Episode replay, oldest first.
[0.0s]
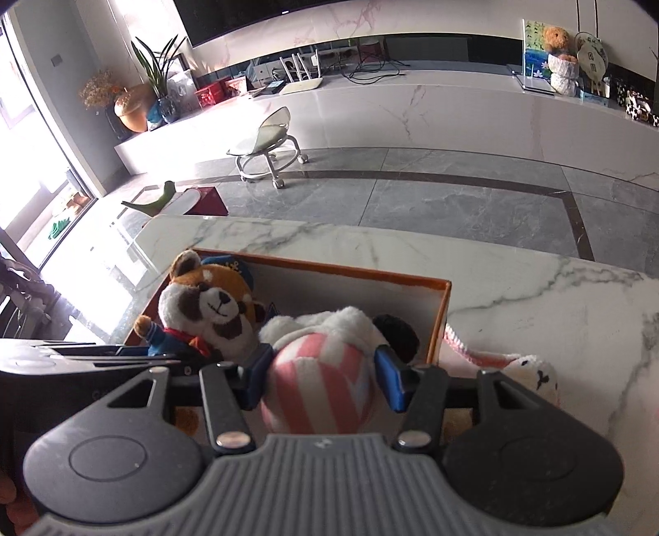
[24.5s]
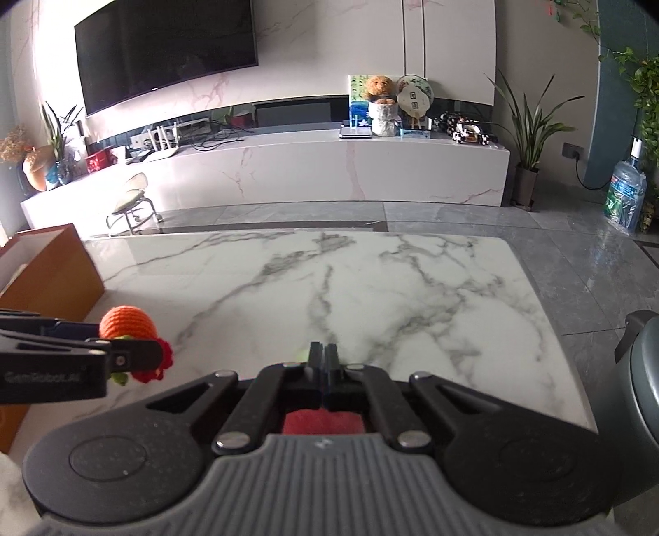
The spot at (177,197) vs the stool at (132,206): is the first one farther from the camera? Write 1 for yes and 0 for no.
1
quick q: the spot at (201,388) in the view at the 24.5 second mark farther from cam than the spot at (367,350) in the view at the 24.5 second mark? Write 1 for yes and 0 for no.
0
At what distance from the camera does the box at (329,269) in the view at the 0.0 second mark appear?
20.2 cm
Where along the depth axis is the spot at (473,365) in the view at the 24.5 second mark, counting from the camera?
25.4 cm
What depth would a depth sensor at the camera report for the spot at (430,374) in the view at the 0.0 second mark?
9.0 cm
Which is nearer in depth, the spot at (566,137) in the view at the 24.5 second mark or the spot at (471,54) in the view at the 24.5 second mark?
the spot at (471,54) in the view at the 24.5 second mark
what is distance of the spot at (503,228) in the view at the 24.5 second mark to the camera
122.7 cm
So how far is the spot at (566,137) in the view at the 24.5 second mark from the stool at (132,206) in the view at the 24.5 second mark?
249.2 cm
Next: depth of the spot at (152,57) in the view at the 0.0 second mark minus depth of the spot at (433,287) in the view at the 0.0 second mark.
109.1 cm
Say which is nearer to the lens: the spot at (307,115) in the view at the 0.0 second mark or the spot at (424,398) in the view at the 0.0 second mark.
the spot at (424,398) in the view at the 0.0 second mark
